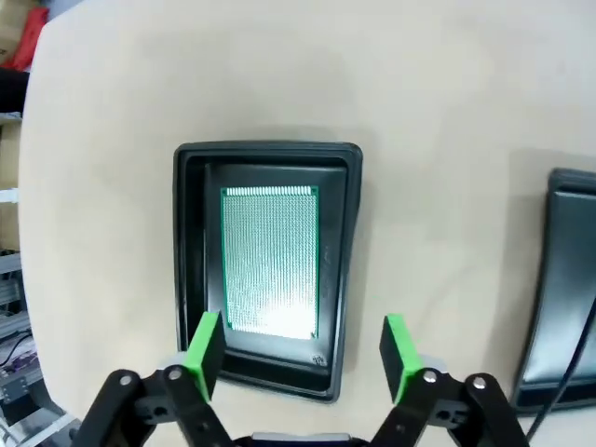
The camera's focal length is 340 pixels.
**Question:** Compute the depth of the point at (229,51) in camera coordinates. Answer in a sentence.
**Answer:** It's about 0.248 meters away.

**Question:** Give me the direct distance from the point at (59,409) to the point at (204,198). Answer in a sentence.
**Answer:** I get 2.366 meters.

**Question:** From where this photo was taken, how far away is the point at (59,409)? Tell me briefly.
**Answer:** Roughly 1.596 meters.

**Question:** Check whether the distance from the camera to the point at (369,111) is below 0.15 meters. Reply YES or NO.
**Answer:** NO

**Question:** Is the distance from the camera to the point at (166,329) greater than the distance to the point at (211,26)? Reply YES or NO.
**Answer:** YES

**Question:** how far away is the point at (75,170) from the point at (166,329)
Tell me briefly.
**Answer:** Around 0.201 meters, point to point.

**Question:** Identify the one closer to the camera: the point at (75,170) or the point at (204,198). Tell me briefly.
**Answer:** the point at (204,198)

